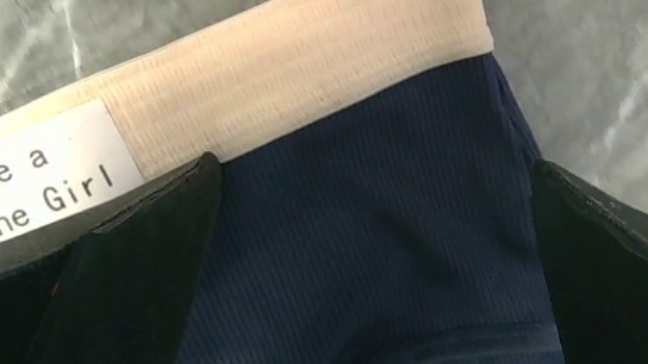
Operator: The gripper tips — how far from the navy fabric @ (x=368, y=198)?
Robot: 0.014 meters.
